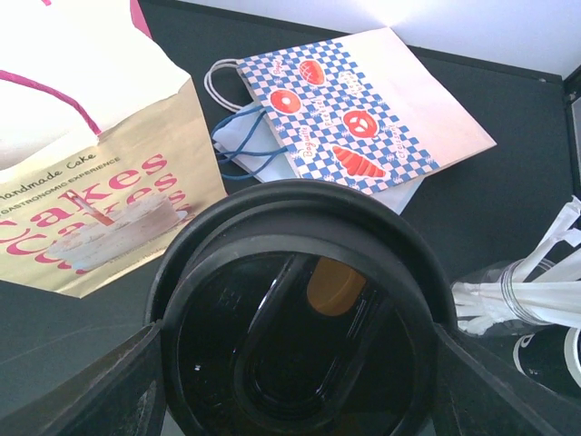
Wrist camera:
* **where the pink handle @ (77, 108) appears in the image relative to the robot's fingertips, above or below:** Above.
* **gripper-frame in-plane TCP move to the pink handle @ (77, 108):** 125 mm left, 41 mm up.
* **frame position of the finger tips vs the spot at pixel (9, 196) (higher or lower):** Lower.
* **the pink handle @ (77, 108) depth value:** 200 mm.
